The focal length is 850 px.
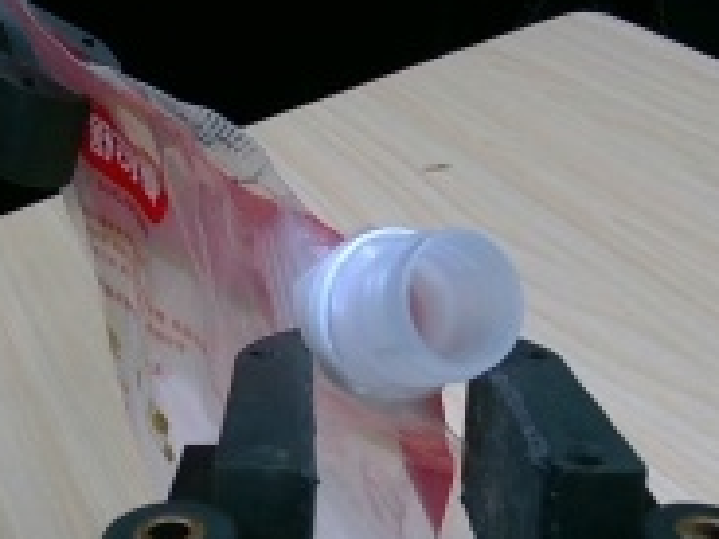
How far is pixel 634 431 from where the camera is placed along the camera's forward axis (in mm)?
327

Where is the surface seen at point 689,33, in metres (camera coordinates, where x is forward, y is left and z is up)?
(1.491, -0.550, 0.392)

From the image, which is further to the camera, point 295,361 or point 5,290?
point 5,290

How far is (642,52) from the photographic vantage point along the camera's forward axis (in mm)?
577

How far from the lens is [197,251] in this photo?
0.490 ft

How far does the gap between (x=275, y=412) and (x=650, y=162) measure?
1.415 ft

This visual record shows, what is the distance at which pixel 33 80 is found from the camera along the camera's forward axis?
0.172 meters

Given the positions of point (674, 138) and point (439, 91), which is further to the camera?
point (439, 91)

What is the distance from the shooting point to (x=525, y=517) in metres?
0.080

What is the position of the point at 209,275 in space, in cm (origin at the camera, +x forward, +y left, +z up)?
(14.7, 2.6, -0.1)

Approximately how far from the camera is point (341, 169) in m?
0.484

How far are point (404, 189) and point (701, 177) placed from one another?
15.5 centimetres

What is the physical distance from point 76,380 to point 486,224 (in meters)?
0.213

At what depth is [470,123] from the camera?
0.518 meters

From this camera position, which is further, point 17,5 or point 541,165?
point 541,165

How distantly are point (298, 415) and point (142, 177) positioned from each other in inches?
3.62

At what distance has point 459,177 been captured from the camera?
47.1 centimetres

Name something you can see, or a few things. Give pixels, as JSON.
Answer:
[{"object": "pouch", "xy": [271, 298]}]
